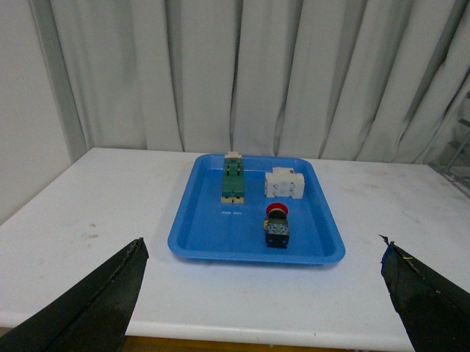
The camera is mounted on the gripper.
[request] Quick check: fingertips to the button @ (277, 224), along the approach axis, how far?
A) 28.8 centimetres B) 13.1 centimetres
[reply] A
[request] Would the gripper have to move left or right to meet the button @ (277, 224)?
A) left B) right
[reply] B
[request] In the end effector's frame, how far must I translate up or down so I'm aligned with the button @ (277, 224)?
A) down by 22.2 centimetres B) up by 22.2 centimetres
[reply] A
